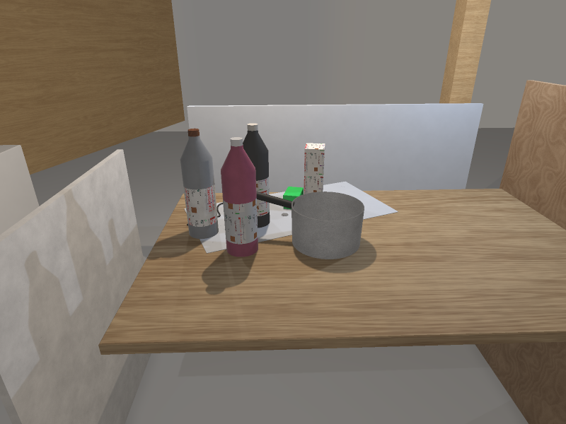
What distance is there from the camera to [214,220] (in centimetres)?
110.0

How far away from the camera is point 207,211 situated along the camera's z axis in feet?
3.520

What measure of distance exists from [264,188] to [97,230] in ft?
1.738

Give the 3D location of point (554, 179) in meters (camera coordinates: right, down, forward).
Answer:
(0.859, -0.102, 1.189)

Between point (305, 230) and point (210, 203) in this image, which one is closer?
point (305, 230)

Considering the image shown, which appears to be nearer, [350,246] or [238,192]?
[238,192]

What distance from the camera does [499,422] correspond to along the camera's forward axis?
52.60 inches

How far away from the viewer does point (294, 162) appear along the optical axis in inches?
66.68

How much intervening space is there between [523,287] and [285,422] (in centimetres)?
92.0

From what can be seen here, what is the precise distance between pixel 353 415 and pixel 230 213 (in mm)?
923

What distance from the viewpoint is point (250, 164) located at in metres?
0.935

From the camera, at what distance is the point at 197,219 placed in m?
1.075

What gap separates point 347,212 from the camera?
3.667ft

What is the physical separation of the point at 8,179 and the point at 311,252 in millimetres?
1586

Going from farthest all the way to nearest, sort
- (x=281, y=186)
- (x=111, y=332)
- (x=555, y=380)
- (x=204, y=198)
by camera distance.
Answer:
1. (x=281, y=186)
2. (x=555, y=380)
3. (x=204, y=198)
4. (x=111, y=332)

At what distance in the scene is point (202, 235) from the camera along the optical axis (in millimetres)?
1097

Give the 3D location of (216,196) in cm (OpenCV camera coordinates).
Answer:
(-24.7, -6.0, 140.5)
